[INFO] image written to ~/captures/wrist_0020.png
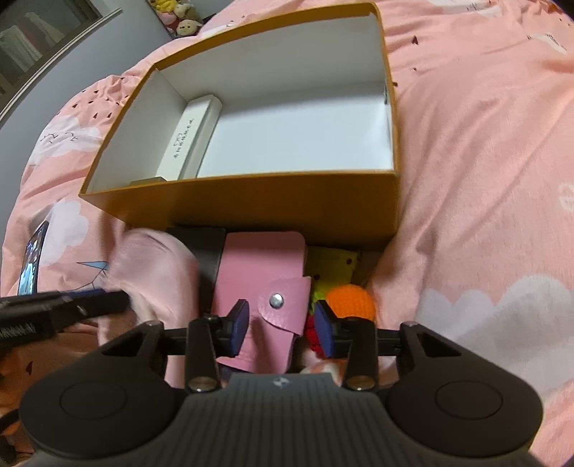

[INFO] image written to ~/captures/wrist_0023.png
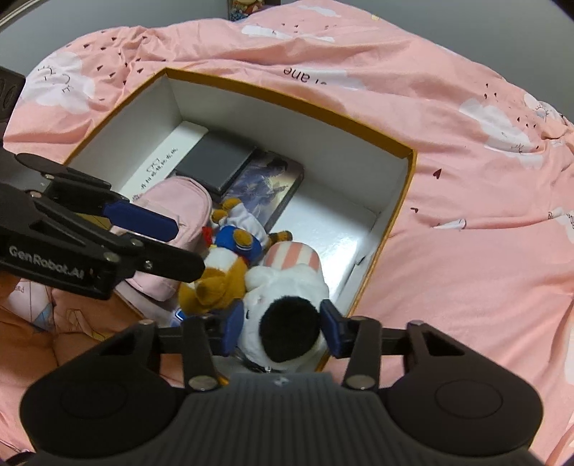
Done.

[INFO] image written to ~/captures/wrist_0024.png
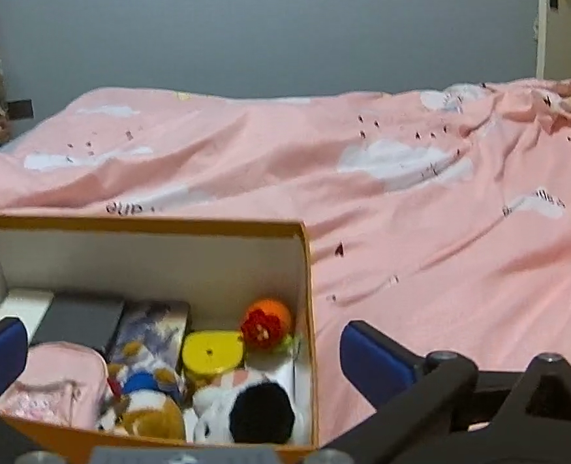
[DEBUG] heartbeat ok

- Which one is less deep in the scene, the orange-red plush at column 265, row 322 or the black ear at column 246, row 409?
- The nearer one is the black ear.
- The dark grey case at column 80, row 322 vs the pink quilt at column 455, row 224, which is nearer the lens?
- I'd say the dark grey case.
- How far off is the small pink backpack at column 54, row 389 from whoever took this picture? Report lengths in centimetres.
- About 30.5 centimeters from the camera.
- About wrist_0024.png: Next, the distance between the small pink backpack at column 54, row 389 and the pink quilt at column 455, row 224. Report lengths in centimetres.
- They're about 50.4 centimeters apart.
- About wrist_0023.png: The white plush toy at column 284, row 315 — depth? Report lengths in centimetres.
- 14.4 centimeters or so.
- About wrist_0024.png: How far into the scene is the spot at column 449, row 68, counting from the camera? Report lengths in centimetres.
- 199.7 centimeters.
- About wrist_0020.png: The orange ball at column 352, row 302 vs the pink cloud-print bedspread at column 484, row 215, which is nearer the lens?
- Looks like the pink cloud-print bedspread.
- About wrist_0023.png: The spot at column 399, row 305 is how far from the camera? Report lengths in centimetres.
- Close to 19.9 centimeters.
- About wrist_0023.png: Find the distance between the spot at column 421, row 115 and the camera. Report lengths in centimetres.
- About 33.8 centimeters from the camera.
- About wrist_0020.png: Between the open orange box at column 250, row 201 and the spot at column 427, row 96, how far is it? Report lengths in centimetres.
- The distance is about 18.9 centimeters.
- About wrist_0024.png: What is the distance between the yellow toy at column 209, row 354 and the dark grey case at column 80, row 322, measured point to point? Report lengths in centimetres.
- 11.8 centimeters
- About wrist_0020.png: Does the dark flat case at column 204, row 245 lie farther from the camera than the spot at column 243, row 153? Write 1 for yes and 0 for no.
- 0
